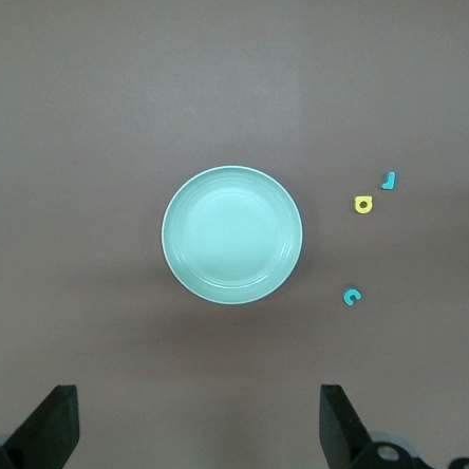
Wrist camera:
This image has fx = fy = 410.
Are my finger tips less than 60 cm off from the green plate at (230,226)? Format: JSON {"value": true}
